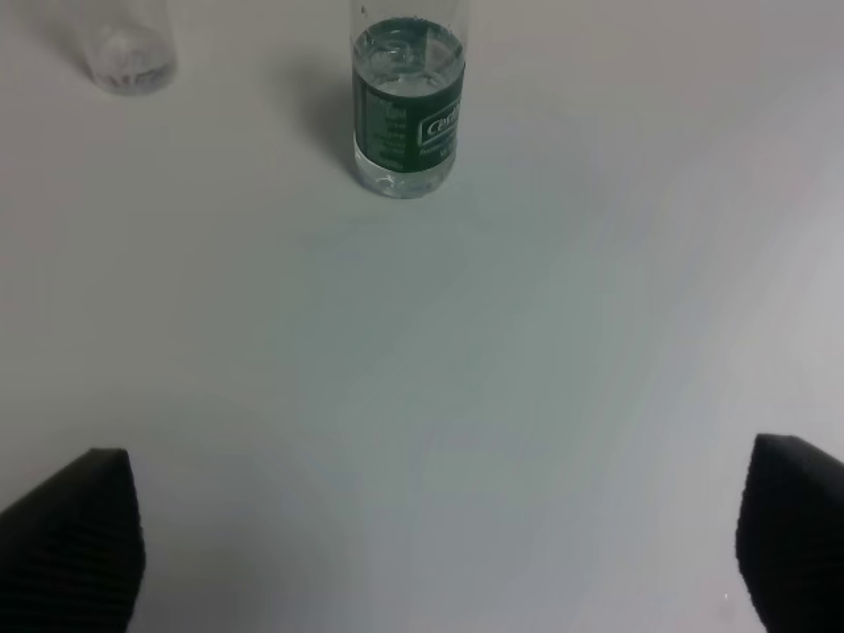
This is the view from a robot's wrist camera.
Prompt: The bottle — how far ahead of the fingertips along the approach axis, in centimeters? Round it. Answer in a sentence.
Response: Measured along the approach axis, the fingertips are short of the bottle by 31 cm.

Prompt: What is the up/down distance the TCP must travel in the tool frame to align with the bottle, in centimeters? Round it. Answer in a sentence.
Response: Looking through the wrist camera, the vertical separation between the gripper's forward line and the bottle is 2 cm up.

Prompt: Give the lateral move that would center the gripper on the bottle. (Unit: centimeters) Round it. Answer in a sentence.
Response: To line the gripper up with the bottle, it needs to move 1 cm left.

